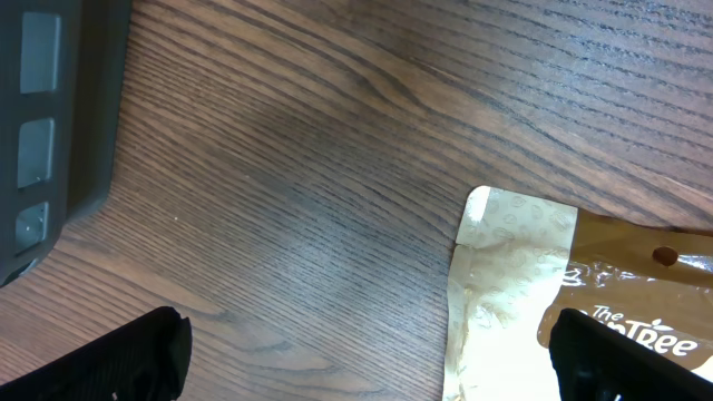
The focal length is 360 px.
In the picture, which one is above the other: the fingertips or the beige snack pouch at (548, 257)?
The beige snack pouch at (548, 257) appears above the fingertips in the picture.

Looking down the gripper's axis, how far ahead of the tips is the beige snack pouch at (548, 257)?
60 millimetres more.

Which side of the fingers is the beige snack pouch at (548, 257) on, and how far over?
84 millimetres right, approximately.

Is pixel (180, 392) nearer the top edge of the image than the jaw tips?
No.

